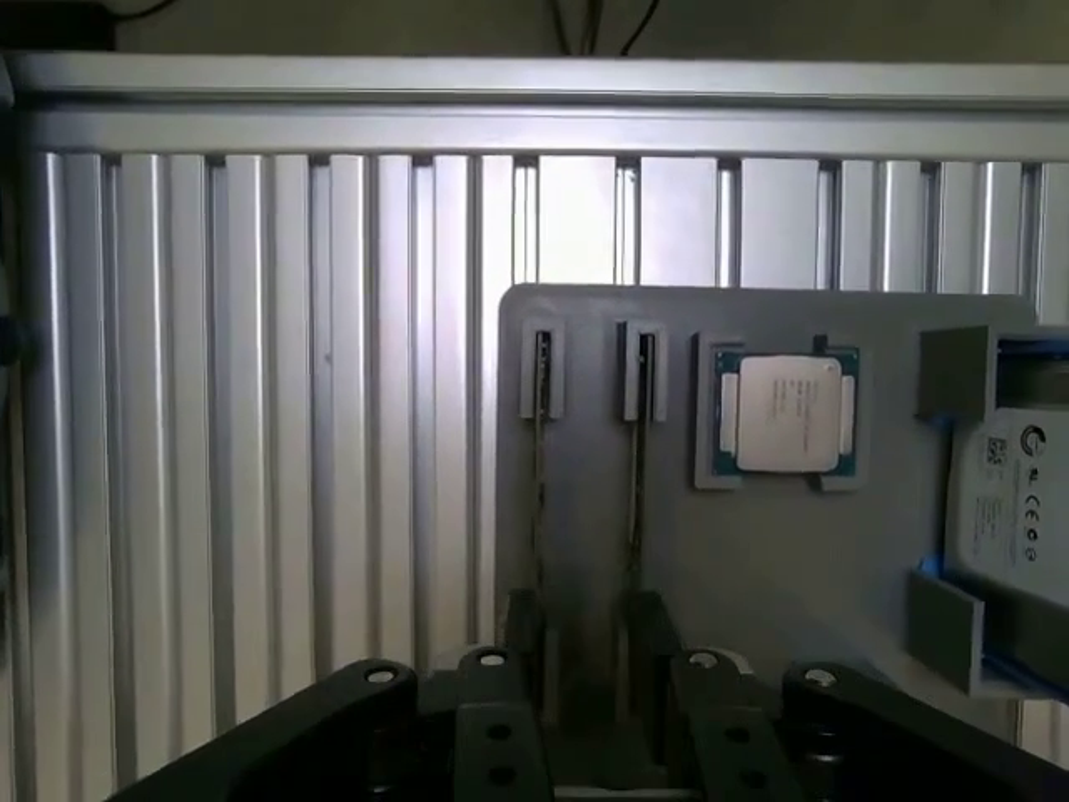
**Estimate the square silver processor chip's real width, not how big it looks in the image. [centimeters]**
Measured across, the square silver processor chip comes to 4.5 cm.

